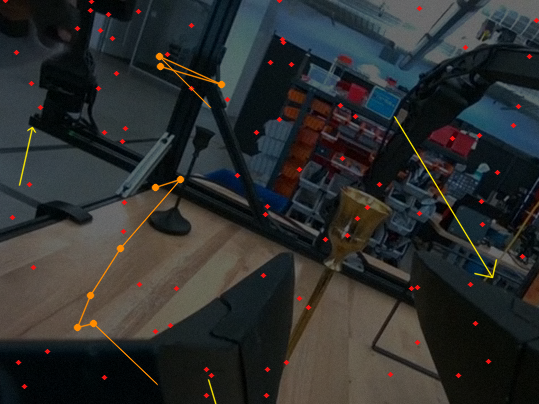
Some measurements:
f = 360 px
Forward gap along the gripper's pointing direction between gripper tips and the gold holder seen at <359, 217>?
9.0 cm
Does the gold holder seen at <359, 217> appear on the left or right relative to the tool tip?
Right
